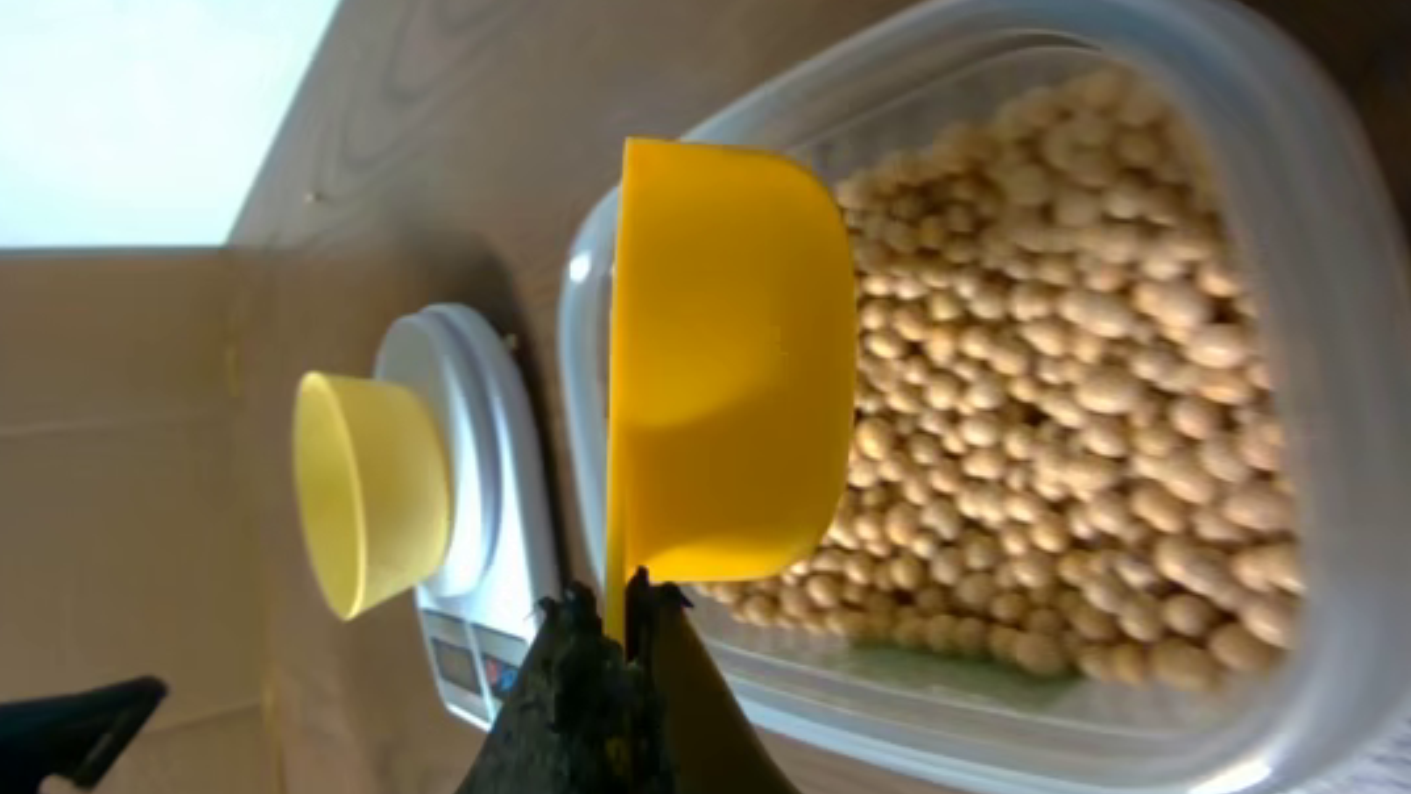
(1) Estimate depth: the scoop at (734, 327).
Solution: Roughly 0.109 metres from the viewpoint.
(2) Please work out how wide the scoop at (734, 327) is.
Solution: Approximately 0.033 metres.
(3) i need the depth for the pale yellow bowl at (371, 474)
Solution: It's about 0.366 metres away.
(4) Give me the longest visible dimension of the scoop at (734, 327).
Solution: Estimated 0.058 metres.
